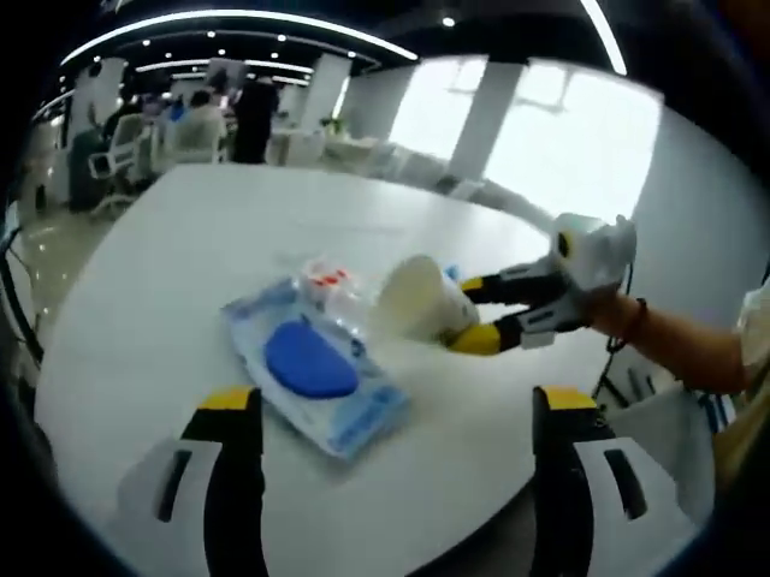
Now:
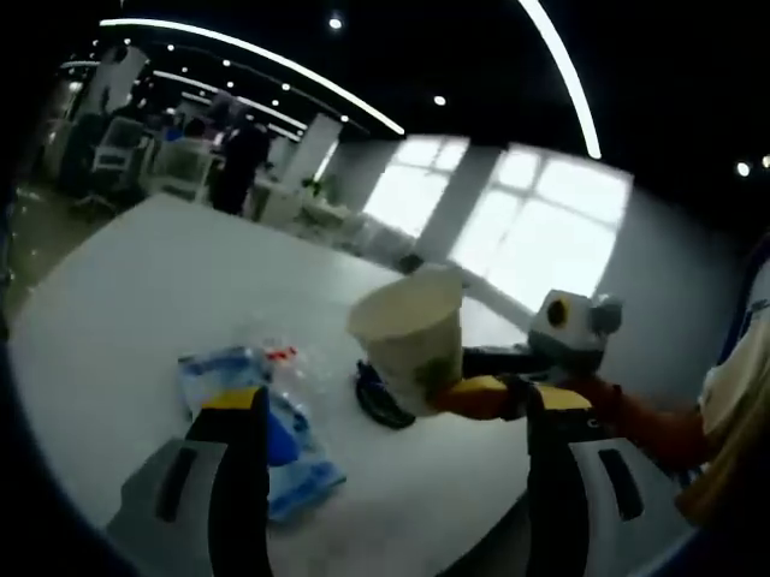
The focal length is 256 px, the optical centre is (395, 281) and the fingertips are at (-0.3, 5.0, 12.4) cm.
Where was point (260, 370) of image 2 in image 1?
[310, 301]
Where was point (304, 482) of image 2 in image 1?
[368, 411]
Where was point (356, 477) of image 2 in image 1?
[424, 396]
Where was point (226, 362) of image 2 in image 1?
[274, 299]
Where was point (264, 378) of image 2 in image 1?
[315, 307]
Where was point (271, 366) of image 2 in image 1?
[321, 293]
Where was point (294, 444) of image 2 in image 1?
[353, 372]
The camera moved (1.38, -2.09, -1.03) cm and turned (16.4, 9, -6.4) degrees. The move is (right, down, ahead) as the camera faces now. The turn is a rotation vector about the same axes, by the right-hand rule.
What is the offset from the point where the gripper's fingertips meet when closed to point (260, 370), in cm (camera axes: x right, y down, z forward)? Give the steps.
Same point in image 1: (310, 301)
Lens distortion: too large to triangulate
Depth ≈ 27.8 cm
Right of the camera ≈ -17.1 cm
Down from the camera ≈ 11.3 cm
From the fingertips = (right, down, depth) - fingertips = (-17.1, 11.3, 27.8) - (-0.3, 5.0, 12.4) = (-16.8, 6.3, 15.4) cm
Between the fingers? no
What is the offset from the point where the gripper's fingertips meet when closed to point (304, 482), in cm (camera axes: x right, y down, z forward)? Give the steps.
Same point in image 1: (368, 411)
Lens distortion: too large to triangulate
Depth ≈ 16.5 cm
Right of the camera ≈ -8.1 cm
Down from the camera ≈ 18.0 cm
From the fingertips = (right, down, depth) - fingertips = (-8.1, 18.0, 16.5) - (-0.3, 5.0, 12.4) = (-7.8, 13.0, 4.1) cm
Between the fingers? no
